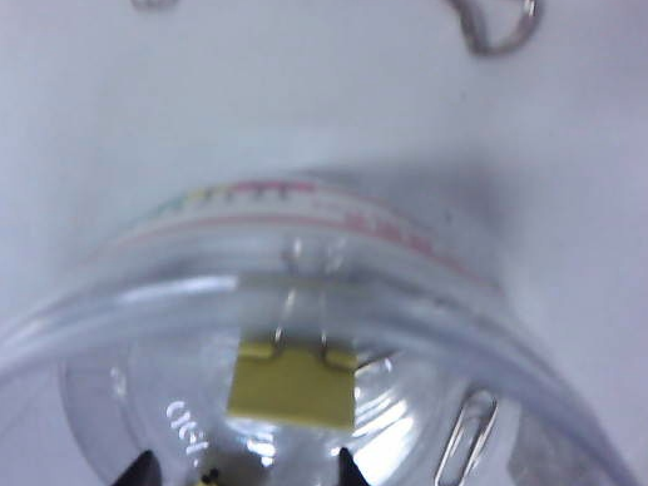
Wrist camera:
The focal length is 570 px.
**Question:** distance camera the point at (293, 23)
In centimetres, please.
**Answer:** 10.7

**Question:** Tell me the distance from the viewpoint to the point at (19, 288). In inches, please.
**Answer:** 4.8

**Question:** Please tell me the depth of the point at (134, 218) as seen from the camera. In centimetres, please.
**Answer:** 11.7

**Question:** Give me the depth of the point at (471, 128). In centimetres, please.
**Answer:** 11.4

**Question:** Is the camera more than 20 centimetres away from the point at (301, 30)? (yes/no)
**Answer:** no

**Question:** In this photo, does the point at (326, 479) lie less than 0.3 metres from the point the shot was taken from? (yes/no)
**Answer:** yes

